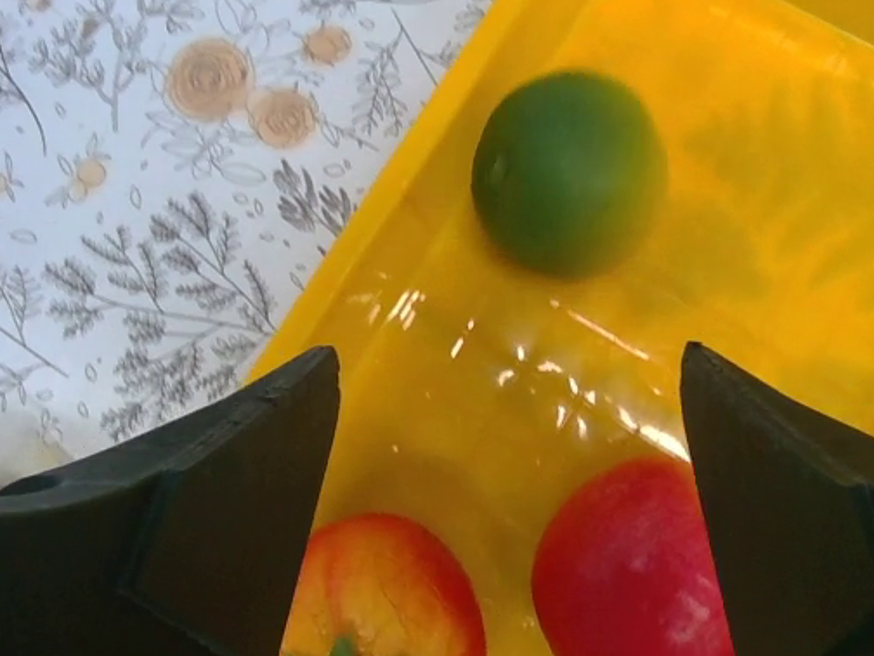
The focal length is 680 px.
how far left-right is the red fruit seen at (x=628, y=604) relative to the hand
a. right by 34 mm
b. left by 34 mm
a.

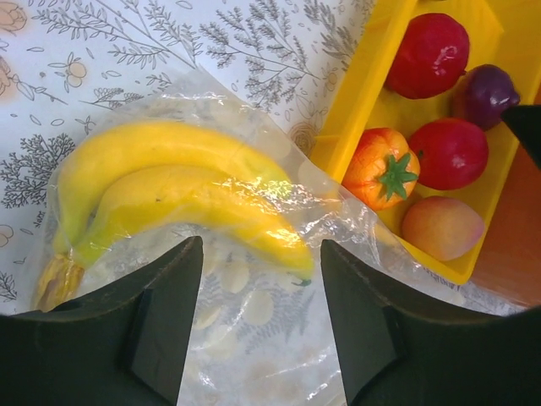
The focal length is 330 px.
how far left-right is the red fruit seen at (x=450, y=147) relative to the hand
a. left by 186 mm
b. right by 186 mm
b.

